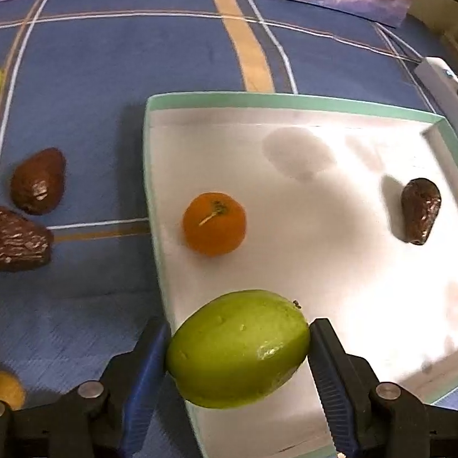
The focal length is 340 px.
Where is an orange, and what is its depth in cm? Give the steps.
Pixel: (215, 222)
Edge pixels: (182, 224), (246, 224)
Apparent size = 246 - 182 = 64 px
True size ~ 3.5 cm
Distance from the camera = focal length * true size / apparent size = 340 * 3.5 / 64 = 18.6 cm
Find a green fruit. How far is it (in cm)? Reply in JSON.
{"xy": [240, 348], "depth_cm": 9.6}
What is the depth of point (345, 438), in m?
0.07
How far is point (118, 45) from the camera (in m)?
0.25
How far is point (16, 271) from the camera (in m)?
0.16
